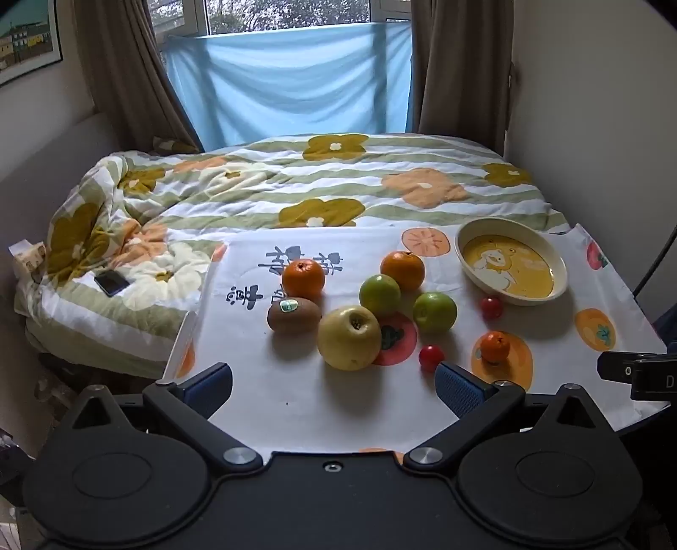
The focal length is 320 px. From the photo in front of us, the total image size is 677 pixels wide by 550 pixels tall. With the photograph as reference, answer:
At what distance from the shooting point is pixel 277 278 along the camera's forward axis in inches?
18.31

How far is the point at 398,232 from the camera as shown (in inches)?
20.87

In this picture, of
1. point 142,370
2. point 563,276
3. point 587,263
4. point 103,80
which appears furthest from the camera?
point 103,80

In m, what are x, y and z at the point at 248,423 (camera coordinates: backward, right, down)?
(-0.311, -0.091, 0.140)

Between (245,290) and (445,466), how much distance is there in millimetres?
423

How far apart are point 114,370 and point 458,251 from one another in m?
0.898

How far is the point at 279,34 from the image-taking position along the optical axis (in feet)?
3.886

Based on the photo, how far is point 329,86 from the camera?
1413 mm

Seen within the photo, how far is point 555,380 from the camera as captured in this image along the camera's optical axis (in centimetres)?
31.5

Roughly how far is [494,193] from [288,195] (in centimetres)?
71.8

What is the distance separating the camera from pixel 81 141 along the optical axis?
1015 mm

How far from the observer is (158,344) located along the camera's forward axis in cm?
66.0

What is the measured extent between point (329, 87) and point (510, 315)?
5.070 feet

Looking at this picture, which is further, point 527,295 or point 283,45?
point 283,45

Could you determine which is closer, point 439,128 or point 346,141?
point 346,141

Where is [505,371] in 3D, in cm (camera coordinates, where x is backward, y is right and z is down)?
(-33.5, 20.9, 9.4)

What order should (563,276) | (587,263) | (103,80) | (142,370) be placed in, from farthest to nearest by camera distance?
(103,80), (142,370), (587,263), (563,276)

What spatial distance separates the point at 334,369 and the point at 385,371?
59 mm

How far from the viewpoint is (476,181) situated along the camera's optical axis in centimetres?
102.8

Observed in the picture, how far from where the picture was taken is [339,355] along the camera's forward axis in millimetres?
325

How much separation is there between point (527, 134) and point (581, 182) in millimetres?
431

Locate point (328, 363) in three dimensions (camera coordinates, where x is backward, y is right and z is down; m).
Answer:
(-0.339, -0.005, 0.076)

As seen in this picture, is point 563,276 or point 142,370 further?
point 142,370
